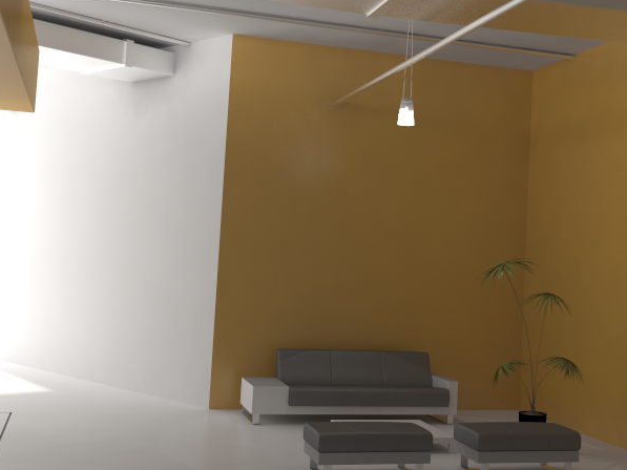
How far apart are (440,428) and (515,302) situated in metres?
2.39

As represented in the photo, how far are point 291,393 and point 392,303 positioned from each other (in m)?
2.08

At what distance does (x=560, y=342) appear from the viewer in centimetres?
1117

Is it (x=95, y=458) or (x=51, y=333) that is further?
(x=51, y=333)

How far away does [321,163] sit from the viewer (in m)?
11.5

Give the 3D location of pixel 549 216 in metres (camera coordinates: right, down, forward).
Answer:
(2.98, -0.23, 11.58)

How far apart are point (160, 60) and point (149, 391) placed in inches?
166

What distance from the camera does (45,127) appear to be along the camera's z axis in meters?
14.5

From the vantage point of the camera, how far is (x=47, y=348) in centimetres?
1396

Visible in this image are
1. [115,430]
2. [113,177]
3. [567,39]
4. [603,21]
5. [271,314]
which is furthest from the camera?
[113,177]

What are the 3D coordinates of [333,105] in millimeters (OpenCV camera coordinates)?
(250, -1620, 11580)

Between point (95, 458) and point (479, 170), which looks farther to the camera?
point (479, 170)

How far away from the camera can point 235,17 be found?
34.3 ft

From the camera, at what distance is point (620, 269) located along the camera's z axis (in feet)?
32.7

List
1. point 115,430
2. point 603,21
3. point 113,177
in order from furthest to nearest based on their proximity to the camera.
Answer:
point 113,177, point 115,430, point 603,21

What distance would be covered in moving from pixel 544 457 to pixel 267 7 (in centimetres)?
540

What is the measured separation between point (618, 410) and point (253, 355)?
4.25m

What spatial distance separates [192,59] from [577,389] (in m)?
6.21

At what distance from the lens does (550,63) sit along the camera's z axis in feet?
38.5

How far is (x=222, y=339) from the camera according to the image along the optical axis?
11.2m

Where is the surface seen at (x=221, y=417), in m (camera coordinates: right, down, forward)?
(-1.03, 2.05, 10.69)

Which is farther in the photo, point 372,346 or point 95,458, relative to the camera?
point 372,346

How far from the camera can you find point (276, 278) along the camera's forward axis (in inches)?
448
